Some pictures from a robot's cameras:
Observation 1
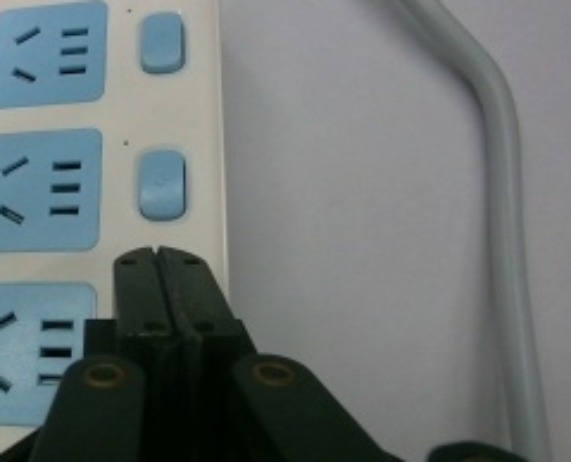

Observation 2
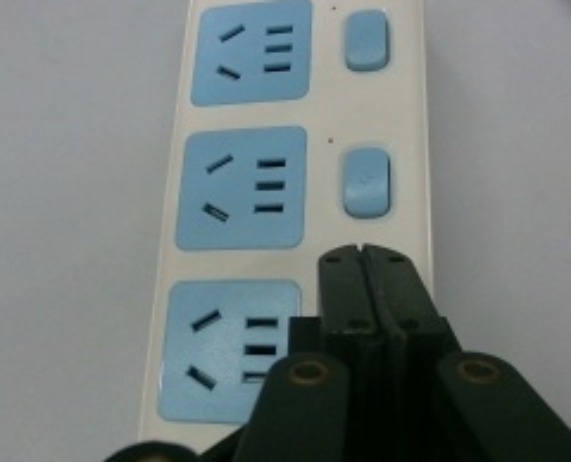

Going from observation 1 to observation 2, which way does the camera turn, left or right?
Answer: left
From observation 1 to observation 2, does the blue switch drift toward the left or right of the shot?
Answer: right
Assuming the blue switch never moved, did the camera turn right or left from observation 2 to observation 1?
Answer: right
